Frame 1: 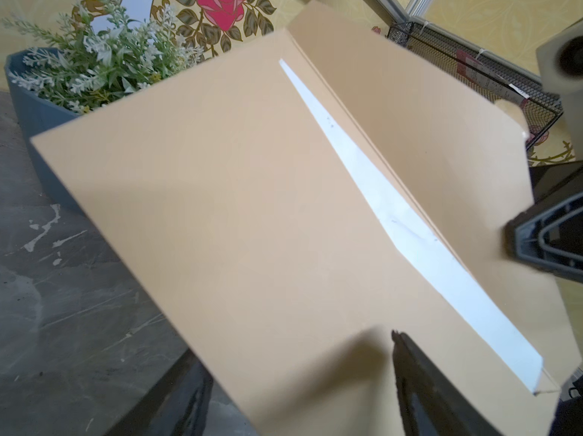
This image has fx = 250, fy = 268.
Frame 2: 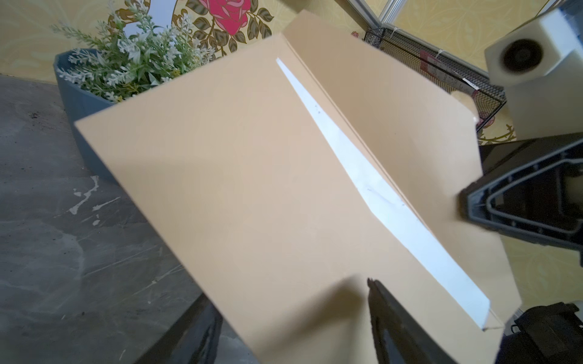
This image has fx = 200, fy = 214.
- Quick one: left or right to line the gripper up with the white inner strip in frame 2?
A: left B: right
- B
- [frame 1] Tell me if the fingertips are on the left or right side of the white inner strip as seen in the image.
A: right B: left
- B
